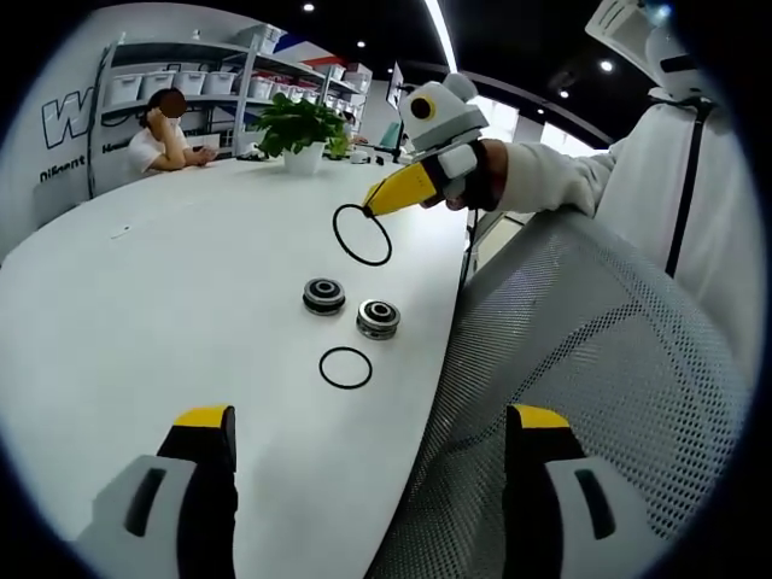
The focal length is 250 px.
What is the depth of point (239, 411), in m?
0.15
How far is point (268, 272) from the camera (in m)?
0.29
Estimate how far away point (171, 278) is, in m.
0.24
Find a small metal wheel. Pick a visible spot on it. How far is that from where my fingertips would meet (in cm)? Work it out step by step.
Where the fingertips would meet: at (388, 412), depth ≈ 11.6 cm
Small metal wheel: at (376, 316), depth ≈ 24.2 cm
Ahead = object depth - fingertip depth = 24.2 - 11.6 = 12.6 cm
Right of the fingertips ≈ -0.7 cm
Down from the fingertips ≈ -3.7 cm
Total distance = √(ahead² + right² + down²) = √(12.6² + (-0.7)² + (-3.7)²) = 13.2 cm
